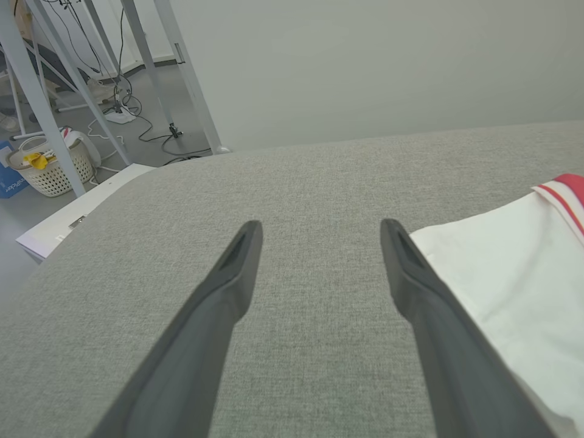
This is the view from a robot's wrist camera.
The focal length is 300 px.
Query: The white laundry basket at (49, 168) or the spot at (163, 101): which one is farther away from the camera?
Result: the spot at (163, 101)
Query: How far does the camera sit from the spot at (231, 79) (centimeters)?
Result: about 52.2 cm
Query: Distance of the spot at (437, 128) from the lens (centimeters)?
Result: about 51.1 cm
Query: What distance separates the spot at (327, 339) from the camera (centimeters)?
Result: about 15.4 cm
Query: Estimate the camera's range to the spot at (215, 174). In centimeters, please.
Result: about 31.8 cm
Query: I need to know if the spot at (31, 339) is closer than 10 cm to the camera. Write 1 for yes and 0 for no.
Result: 0
